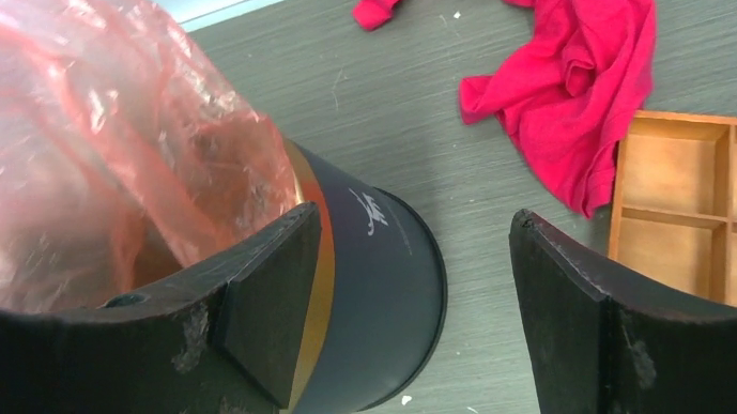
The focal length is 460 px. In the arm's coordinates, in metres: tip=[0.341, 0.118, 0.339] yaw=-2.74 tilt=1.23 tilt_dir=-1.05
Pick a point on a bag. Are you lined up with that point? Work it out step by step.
Bag: at (92, 146)
Where the gripper would land if lowered straight down: (517, 289)
Error right in the picture ~ -0.088 m
Error up in the picture ~ 0.019 m
Picture right, in the arm's axes = (cos(yaw), sin(yaw)) = (cos(-2.74), sin(-2.74)) = (-0.920, -0.391)
Picture up, in the arm's axes = (-sin(yaw), cos(yaw)) = (0.391, -0.920)
Move = error right * picture right + error up * picture up = -0.088 * (-0.920, -0.391) + 0.019 * (0.391, -0.920) = (0.088, 0.017) m
Target = tip + move = (0.341, 0.118) + (0.088, 0.017) = (0.429, 0.135) m
Length of the move = sqrt(0.088**2 + 0.017**2) = 0.090 m
Lined up (within 0.02 m)? 0.090 >= 0.02, so no
